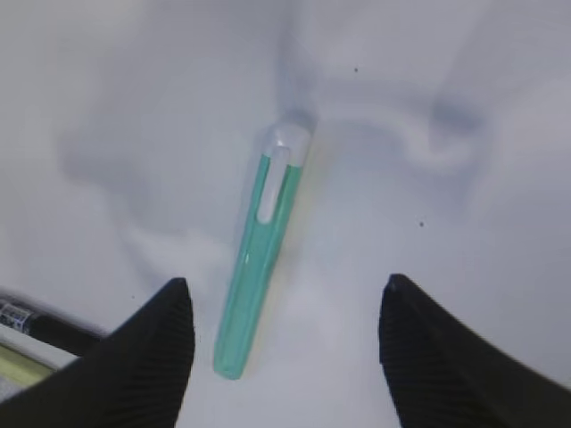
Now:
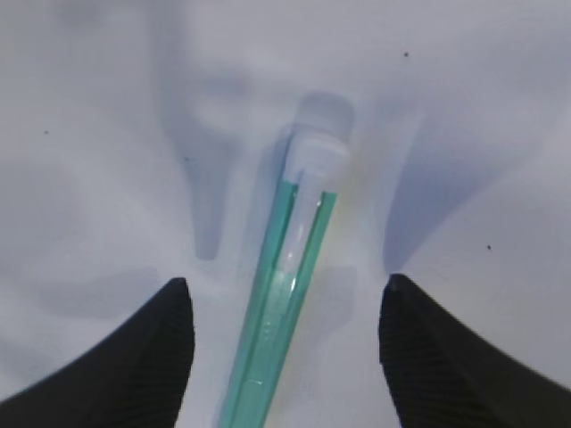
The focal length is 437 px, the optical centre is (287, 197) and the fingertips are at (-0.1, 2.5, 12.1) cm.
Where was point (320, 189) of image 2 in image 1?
[288, 160]
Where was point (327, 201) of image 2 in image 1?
[294, 174]
